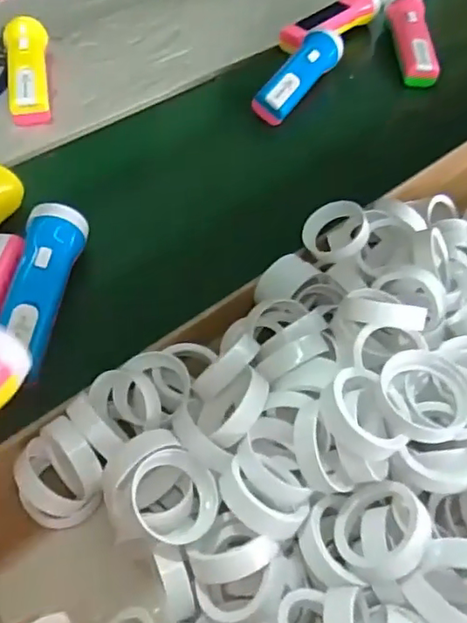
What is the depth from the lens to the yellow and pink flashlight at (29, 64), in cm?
70.6
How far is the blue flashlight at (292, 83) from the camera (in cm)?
73.4
